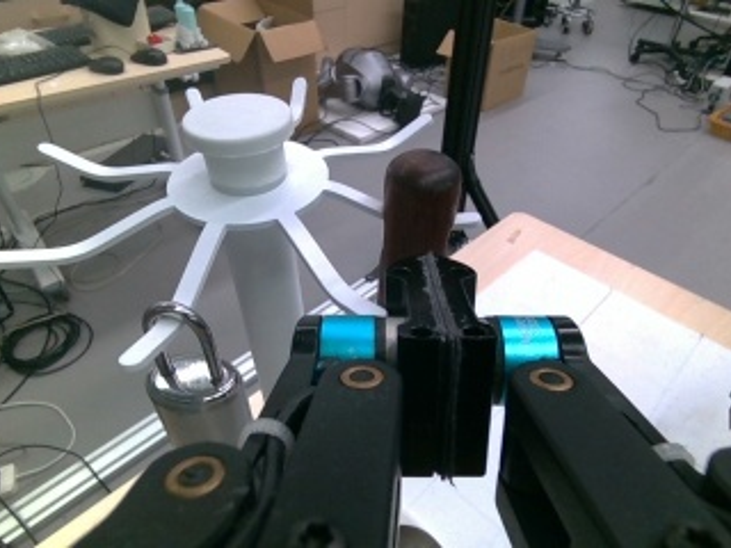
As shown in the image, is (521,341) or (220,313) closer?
(521,341)

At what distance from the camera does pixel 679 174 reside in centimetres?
219.6

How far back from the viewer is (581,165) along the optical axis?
2252mm

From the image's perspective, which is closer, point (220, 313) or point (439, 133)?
point (220, 313)

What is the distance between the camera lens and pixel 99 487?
111.3 cm

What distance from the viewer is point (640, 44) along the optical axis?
337.0cm

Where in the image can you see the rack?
(236, 172)

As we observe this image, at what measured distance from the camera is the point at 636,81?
3052 mm

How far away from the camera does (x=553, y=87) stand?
9.689 feet

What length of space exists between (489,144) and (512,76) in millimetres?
570

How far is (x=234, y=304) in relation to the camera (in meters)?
1.555

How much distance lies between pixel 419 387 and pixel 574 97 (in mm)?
3210

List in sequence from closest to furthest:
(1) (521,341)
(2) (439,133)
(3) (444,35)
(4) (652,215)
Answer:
(1) (521,341) < (4) (652,215) < (2) (439,133) < (3) (444,35)

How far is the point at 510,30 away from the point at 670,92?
113.2 cm

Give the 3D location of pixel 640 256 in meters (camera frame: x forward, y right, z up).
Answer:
(1.769, 1.001, 0.062)

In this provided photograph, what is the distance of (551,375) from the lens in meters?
0.072

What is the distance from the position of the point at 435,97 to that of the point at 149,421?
2.211 metres

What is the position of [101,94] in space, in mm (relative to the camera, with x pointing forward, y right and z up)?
(1278, -679, 462)
